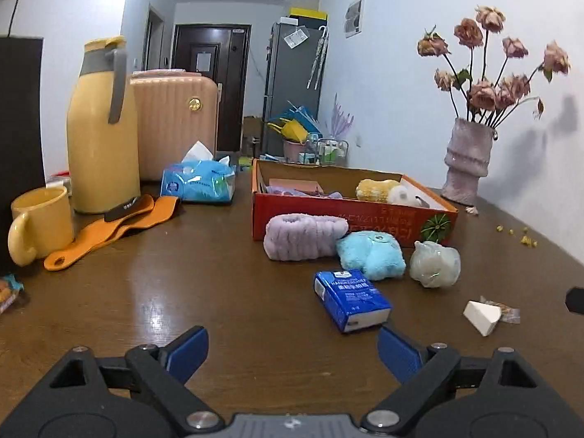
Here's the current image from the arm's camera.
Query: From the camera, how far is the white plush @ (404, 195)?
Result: 560 millimetres
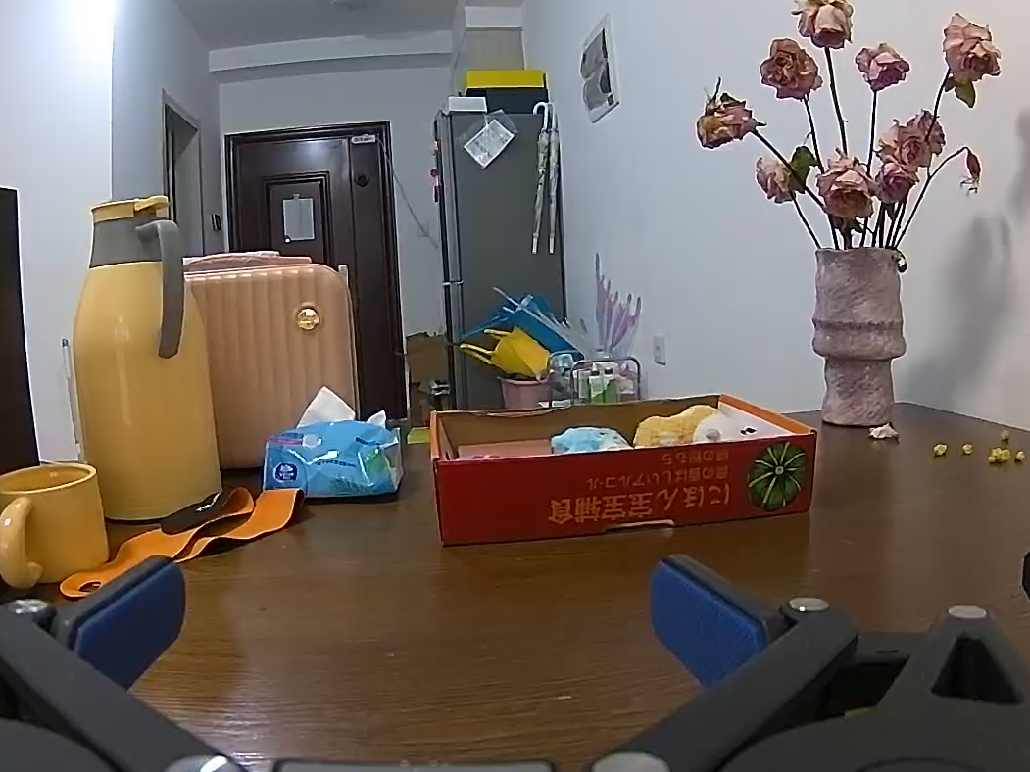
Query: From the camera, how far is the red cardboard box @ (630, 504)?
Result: 571 millimetres
